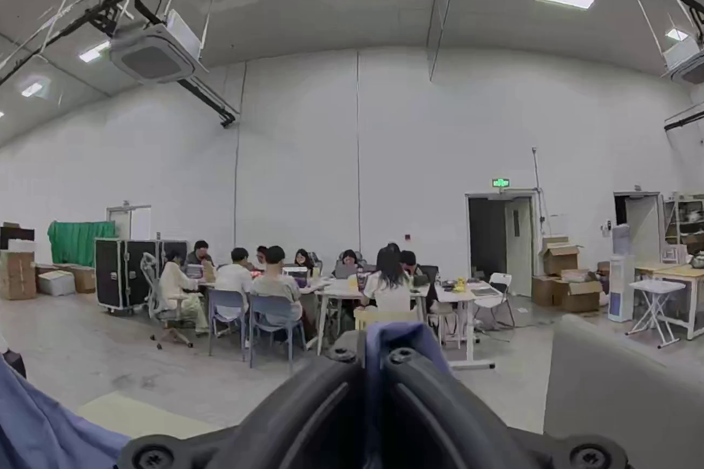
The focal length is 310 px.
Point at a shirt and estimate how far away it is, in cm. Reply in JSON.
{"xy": [395, 299], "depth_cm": 256.5}
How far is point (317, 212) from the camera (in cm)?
590.3
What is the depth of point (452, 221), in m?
5.794
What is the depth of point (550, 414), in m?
0.836
